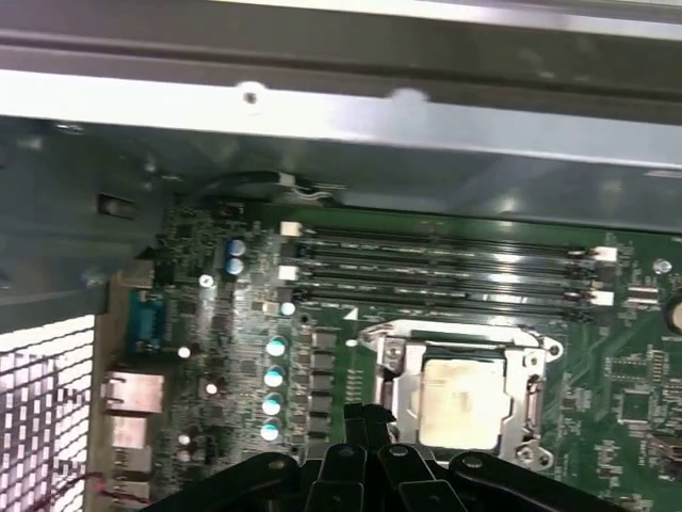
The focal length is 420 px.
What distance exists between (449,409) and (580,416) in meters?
0.070

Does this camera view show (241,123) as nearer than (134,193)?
Yes

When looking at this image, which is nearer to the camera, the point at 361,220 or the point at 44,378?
the point at 44,378

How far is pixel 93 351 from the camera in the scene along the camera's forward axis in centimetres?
17.6

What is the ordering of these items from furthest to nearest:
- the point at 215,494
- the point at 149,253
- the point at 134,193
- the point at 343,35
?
1. the point at 149,253
2. the point at 134,193
3. the point at 215,494
4. the point at 343,35

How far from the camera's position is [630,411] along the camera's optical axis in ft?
0.701

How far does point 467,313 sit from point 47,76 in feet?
0.627

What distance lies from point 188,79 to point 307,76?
0.058 ft

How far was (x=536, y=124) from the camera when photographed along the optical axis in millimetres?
62

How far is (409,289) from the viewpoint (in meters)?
0.211

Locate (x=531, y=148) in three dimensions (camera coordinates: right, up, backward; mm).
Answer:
(29, 17, -63)

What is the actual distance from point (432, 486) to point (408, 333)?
0.395 feet

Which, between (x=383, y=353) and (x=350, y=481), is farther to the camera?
(x=383, y=353)

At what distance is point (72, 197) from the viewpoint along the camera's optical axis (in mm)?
111

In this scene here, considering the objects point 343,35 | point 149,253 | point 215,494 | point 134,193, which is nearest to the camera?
point 343,35

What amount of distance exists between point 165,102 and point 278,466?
83 millimetres

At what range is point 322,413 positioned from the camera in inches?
8.27

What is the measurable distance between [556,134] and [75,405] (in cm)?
18.7

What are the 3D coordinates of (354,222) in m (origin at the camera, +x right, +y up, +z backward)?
(0.008, 0.019, -0.210)

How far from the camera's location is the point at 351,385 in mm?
212

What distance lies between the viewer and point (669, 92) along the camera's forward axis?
0.062m

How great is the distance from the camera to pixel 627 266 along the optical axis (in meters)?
0.213

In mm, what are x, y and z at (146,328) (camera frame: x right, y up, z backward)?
(-92, -32, -202)
